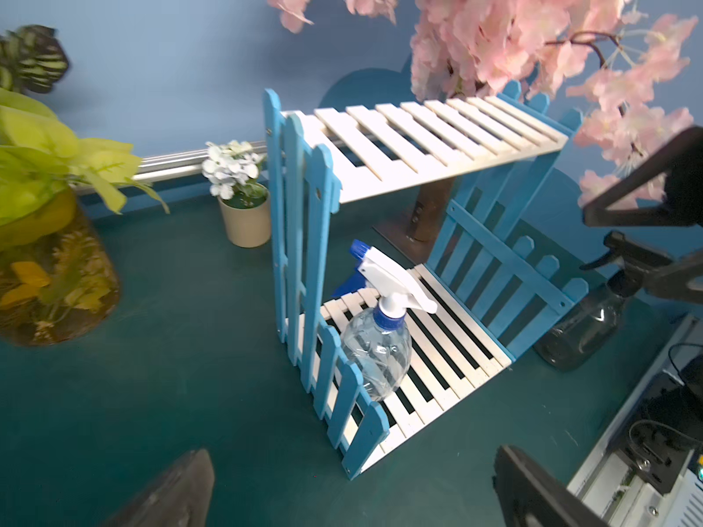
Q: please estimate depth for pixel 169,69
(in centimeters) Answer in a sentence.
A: Its depth is about 48 cm.
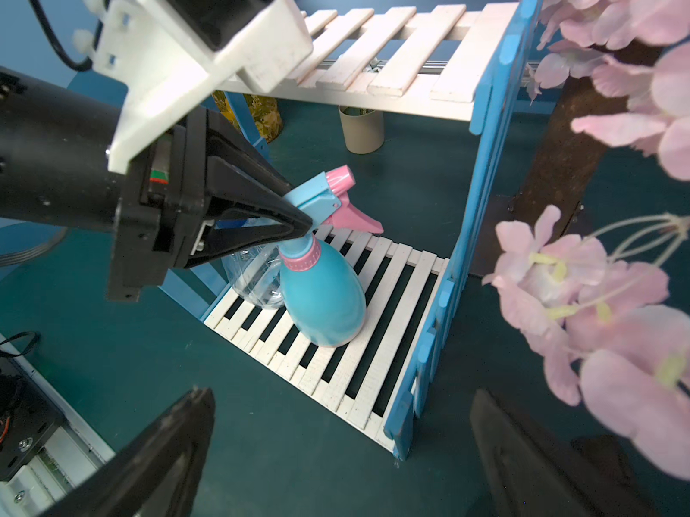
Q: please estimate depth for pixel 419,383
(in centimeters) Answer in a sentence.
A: Its depth is about 23 cm.
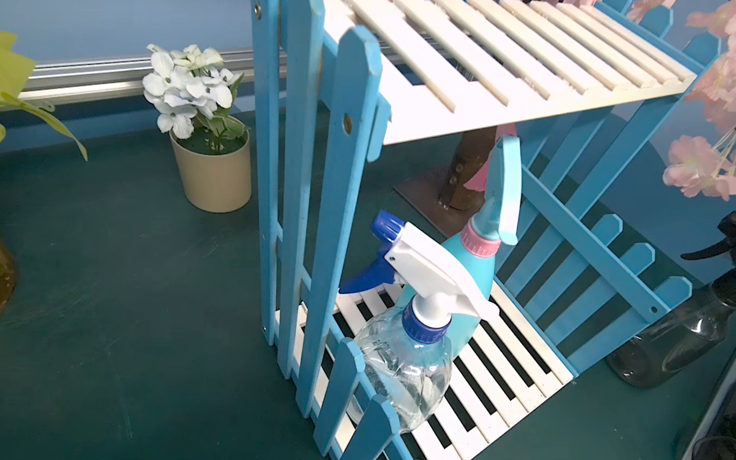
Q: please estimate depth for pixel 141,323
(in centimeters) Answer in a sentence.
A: Its depth is about 34 cm.
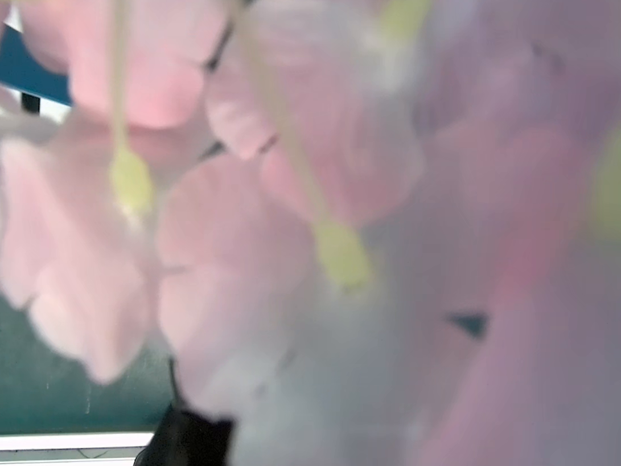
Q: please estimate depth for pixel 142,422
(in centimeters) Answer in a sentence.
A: Its depth is about 26 cm.
